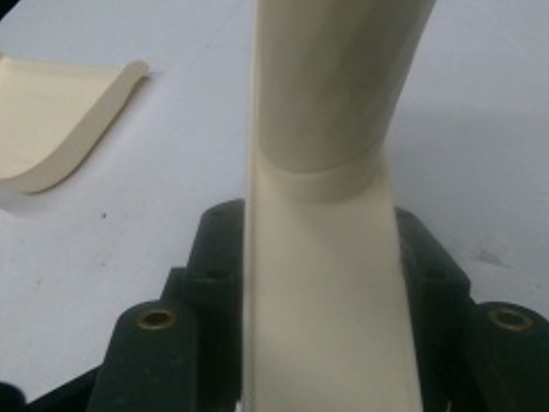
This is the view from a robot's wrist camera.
> how much deeper in the frame is the surface at [145, 181] than the surface at [239, 291]
(in cm) Just the number.
16.2
> how much deeper in the frame is the surface at [21, 23] than the surface at [473, 104]
(in cm) Just the number.
22.6
> how much deeper in the frame is the surface at [194, 138] than the surface at [475, 102]
(in cm) Just the number.
5.0
